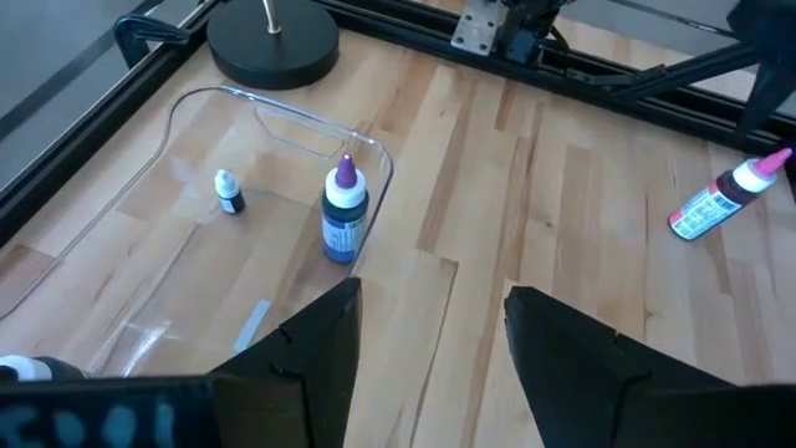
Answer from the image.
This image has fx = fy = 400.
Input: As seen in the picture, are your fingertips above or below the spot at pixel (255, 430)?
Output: Above
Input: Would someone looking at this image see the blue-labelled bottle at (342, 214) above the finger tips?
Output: Yes
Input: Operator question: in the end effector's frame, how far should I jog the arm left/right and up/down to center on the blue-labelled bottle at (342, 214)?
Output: 0.052 metres left and 0.034 metres down
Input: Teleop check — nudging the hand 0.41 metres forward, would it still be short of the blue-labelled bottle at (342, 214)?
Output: No
